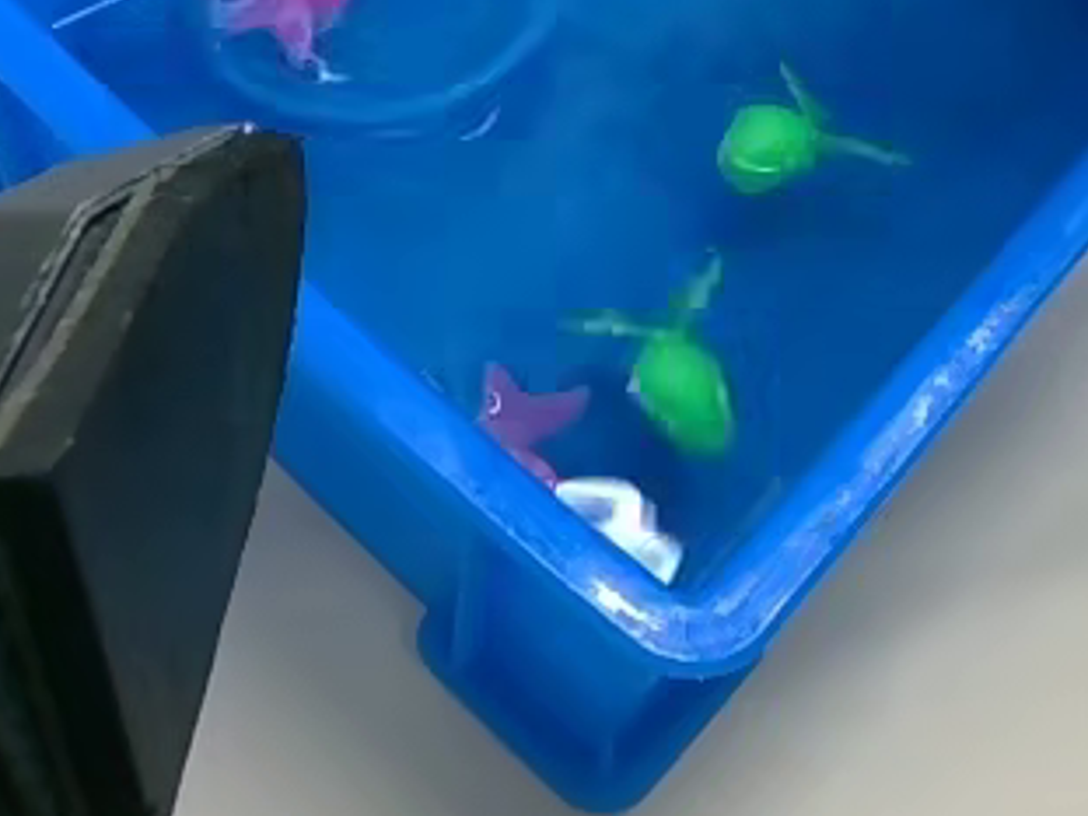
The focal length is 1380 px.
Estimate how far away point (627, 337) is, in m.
0.26
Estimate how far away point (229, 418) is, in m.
0.08
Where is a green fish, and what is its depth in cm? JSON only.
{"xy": [680, 383], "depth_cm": 24.3}
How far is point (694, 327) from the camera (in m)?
0.26
